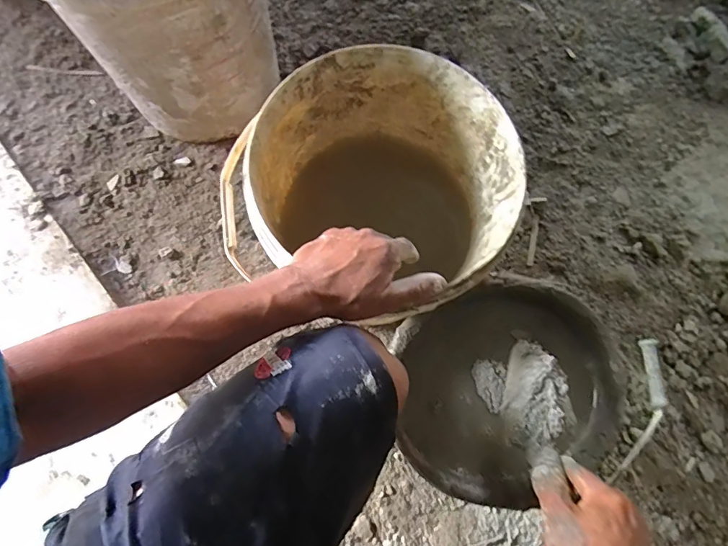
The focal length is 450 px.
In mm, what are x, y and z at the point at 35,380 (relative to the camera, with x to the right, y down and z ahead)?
(-208, 68, 284)

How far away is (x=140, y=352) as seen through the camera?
323 millimetres

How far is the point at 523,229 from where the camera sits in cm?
79.8

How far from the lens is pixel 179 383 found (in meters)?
0.362

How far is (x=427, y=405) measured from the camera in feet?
1.883

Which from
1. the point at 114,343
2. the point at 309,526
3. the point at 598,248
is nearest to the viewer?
the point at 114,343

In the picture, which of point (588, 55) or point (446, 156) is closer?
point (446, 156)

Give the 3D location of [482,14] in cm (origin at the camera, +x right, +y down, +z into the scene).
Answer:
(24.0, -52.5, 90.7)

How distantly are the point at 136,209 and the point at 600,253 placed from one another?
2.683 ft

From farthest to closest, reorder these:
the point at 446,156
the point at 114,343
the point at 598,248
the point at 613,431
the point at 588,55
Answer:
the point at 588,55 > the point at 598,248 > the point at 446,156 > the point at 613,431 > the point at 114,343

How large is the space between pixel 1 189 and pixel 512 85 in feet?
3.069

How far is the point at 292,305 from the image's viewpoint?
0.385 meters

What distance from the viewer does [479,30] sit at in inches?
35.41

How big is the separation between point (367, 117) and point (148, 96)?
340 millimetres

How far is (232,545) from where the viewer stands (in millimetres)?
342

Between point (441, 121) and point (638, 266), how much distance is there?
45.0 centimetres

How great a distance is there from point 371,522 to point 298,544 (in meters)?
0.365

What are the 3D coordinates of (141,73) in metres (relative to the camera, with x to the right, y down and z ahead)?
(-0.310, -0.278, 0.624)

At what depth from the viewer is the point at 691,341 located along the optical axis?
0.741 m

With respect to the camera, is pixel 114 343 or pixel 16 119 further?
pixel 16 119

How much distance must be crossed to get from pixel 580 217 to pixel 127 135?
837 mm

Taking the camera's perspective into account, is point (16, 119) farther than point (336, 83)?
Yes

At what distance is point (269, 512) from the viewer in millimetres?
344
